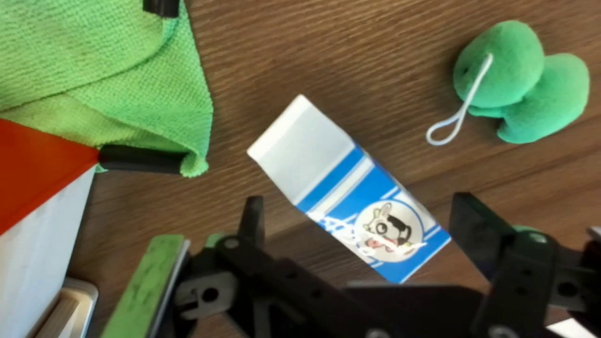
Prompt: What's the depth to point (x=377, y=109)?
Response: 192mm

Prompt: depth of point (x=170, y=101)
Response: 174mm

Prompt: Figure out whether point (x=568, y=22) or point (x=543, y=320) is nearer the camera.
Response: Point (x=543, y=320)

